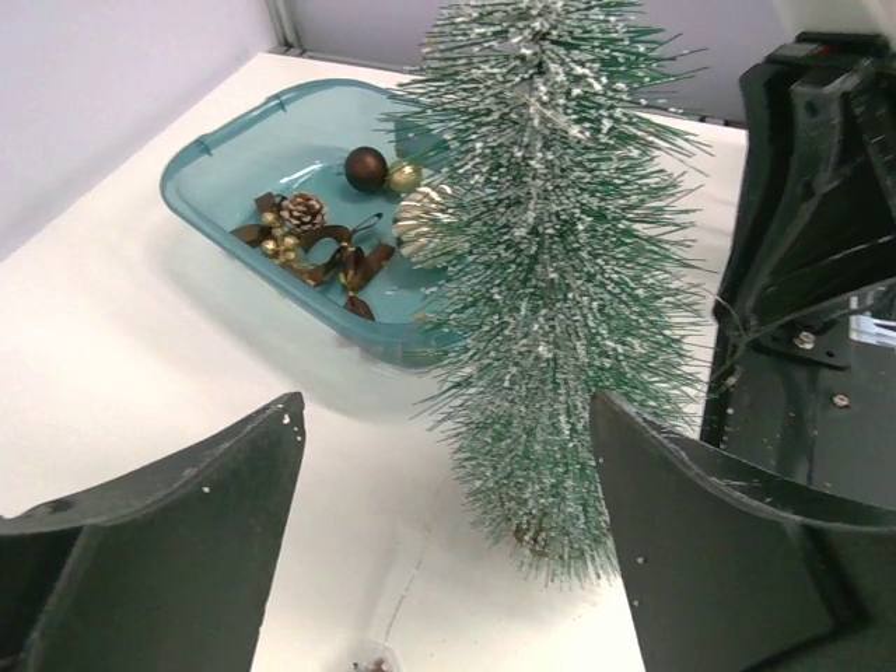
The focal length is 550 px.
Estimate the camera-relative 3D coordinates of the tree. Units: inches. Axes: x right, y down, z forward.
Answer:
[1.5, -0.5, 7.4]
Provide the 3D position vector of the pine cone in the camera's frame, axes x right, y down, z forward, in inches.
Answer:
[-6.0, -5.2, 21.7]
